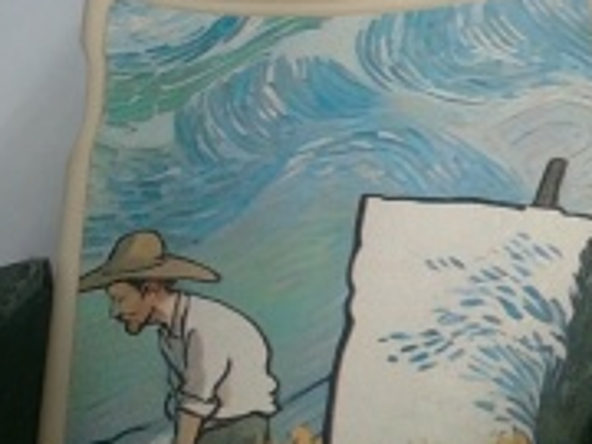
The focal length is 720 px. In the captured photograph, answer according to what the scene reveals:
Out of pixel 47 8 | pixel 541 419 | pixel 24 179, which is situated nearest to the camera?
pixel 541 419

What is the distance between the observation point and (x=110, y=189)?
87mm

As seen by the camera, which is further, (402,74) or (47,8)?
(47,8)

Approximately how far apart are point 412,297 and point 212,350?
0.023 metres

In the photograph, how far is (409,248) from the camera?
0.083 metres

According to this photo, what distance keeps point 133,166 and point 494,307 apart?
0.151 ft

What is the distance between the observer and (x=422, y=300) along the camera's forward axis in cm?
8.1

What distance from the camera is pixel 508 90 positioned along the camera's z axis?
9.0cm

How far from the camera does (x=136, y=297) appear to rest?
0.268ft

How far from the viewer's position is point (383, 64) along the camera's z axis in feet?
0.300

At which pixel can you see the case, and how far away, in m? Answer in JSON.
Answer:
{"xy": [350, 268], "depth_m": 0.082}

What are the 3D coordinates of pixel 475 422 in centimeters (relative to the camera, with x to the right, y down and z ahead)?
(1.9, 2.2, 7.6)

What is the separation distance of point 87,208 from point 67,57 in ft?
0.560

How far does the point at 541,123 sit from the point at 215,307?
0.046 m

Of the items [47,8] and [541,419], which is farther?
[47,8]

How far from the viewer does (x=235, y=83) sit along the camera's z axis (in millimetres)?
91

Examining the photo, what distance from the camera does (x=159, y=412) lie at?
7.7cm

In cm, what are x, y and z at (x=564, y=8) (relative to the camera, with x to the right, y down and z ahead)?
(3.5, -2.8, 9.5)
